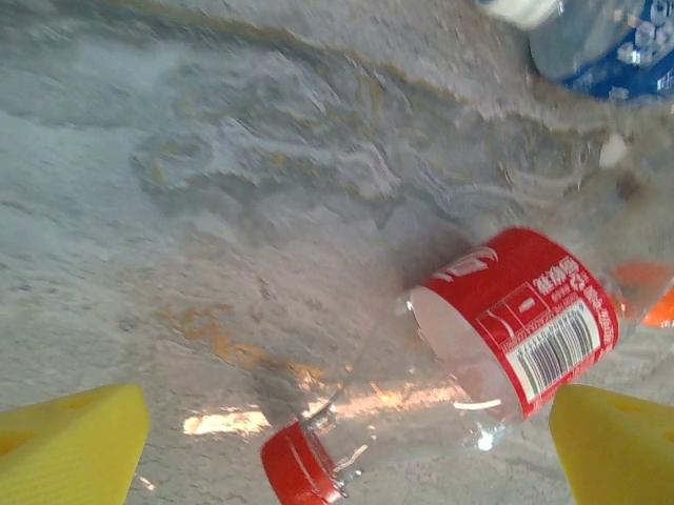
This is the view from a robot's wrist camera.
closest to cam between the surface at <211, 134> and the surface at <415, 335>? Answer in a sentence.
The nearer one is the surface at <211, 134>.

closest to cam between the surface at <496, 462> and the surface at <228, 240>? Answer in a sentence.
The nearer one is the surface at <228, 240>.

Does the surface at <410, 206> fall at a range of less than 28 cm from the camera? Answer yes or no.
yes

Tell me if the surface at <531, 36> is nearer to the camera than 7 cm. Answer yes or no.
no

